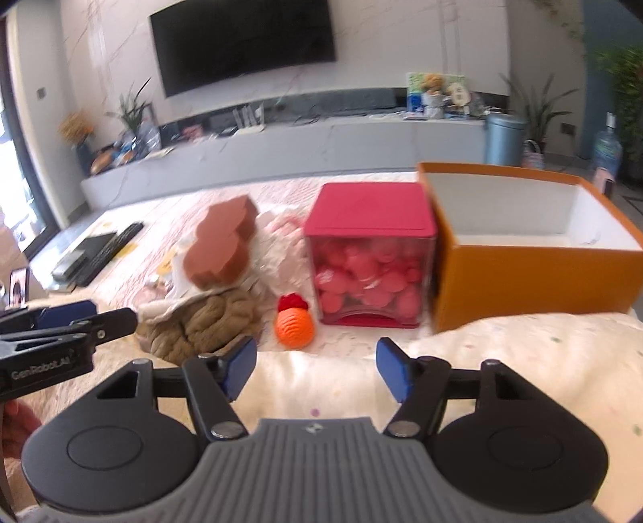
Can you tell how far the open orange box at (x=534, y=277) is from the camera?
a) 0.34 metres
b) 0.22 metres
b)
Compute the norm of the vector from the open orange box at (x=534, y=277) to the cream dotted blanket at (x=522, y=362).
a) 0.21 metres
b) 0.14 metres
b)
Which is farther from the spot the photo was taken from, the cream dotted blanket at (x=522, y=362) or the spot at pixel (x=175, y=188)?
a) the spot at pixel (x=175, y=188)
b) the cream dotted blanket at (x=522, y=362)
a)
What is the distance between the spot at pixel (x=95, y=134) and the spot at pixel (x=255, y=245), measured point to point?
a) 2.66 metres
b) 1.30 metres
a)
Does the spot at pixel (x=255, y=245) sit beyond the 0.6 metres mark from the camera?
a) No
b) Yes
a)
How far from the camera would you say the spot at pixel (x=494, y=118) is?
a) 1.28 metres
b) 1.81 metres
a)
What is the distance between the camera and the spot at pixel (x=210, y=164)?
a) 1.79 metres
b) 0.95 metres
a)
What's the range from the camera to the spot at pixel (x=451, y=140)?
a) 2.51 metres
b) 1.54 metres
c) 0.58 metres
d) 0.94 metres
b)
